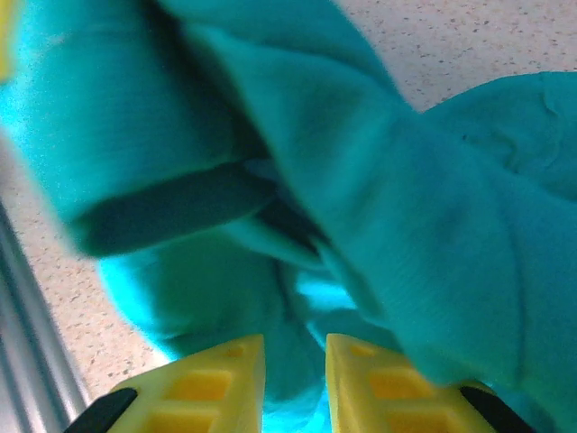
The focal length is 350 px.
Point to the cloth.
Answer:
(406,199)

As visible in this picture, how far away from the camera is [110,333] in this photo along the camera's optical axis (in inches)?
10.66

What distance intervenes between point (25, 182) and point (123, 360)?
0.741ft

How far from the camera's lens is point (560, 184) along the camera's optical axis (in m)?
0.206

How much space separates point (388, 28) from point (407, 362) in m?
0.323

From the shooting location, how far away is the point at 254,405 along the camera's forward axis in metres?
0.075

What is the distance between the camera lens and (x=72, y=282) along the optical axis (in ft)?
0.973

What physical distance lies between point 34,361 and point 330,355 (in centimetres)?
30.2

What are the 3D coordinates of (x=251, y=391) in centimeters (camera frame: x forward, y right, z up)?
(6.9, -0.8, -3.4)

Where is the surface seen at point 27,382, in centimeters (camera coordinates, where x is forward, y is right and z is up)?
(27.3, -20.5, -12.7)

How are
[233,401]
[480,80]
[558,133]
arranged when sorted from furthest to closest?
[480,80], [558,133], [233,401]

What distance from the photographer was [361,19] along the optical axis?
327mm

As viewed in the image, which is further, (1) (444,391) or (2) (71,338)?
(2) (71,338)

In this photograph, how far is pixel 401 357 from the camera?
7.5 centimetres

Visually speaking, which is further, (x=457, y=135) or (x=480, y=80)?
(x=480, y=80)

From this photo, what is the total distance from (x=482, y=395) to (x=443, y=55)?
0.300m

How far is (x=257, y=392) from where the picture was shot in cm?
7.8

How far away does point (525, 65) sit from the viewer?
270 mm
